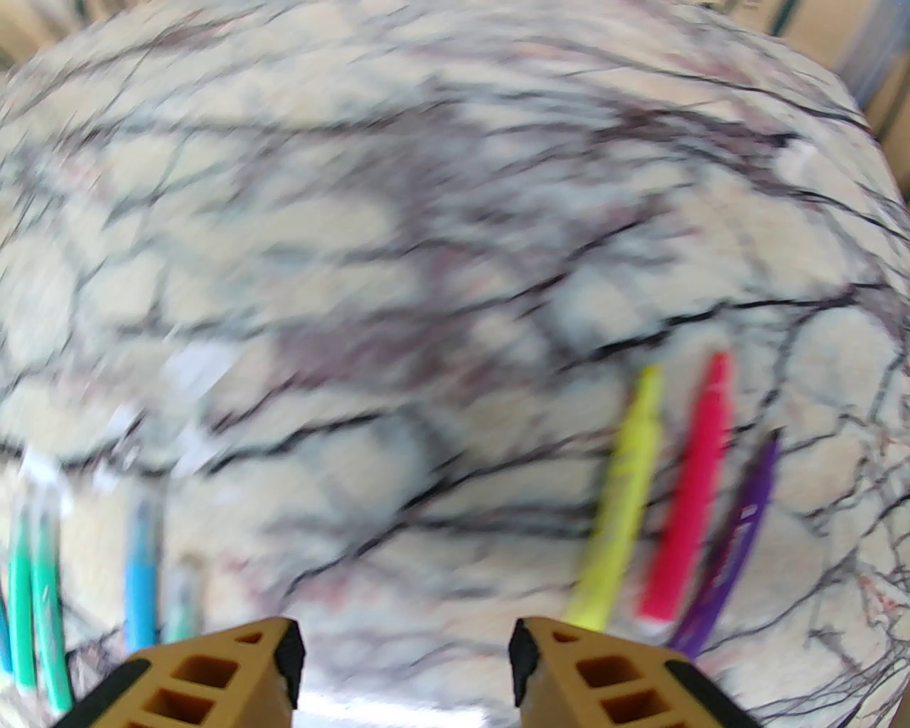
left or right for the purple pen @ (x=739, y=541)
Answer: right
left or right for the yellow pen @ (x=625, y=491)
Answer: right
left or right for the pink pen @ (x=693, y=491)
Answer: right
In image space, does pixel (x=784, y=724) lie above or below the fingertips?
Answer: below
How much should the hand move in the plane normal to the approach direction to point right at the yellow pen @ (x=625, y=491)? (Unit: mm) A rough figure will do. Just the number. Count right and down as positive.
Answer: 77, 27
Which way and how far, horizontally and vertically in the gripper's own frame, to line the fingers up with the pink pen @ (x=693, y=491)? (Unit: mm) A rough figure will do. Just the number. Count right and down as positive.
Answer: 108, 29
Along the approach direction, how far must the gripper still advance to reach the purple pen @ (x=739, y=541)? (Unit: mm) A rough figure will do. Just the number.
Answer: 42
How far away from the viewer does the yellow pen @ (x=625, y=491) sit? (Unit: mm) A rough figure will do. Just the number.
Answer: 157
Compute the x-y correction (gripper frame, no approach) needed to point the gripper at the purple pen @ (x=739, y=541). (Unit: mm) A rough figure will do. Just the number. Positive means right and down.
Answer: 134, 47
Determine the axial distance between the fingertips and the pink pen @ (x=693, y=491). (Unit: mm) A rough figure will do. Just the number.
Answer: 59
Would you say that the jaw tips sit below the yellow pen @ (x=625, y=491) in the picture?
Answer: yes
